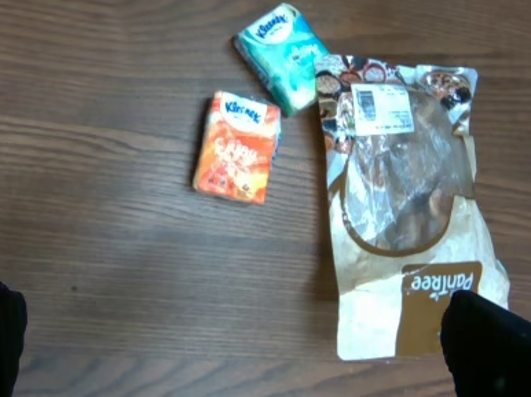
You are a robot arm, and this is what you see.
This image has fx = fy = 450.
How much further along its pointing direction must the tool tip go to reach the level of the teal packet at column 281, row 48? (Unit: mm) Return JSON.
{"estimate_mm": 267}

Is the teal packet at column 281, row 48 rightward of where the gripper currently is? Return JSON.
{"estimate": true}

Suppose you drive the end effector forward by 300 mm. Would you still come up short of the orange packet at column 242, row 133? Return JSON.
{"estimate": false}

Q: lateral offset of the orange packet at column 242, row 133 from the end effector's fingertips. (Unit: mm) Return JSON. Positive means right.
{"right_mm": 9}

